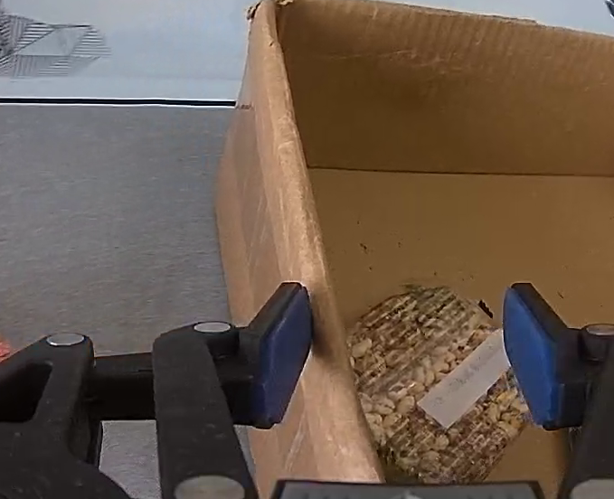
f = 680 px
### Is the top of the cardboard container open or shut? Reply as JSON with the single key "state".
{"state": "open"}

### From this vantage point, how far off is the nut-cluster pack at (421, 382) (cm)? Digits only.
24.7

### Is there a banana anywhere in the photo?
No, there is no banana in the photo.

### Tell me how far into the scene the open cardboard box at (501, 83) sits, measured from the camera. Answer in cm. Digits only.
31.6

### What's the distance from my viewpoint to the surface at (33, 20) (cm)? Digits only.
42.8

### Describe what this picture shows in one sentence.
A black gripper with blue finger pads reaches over a cardboard box on a grey surface, with a clear pack of pale, nut-like pieces bearing a white label inside the box.

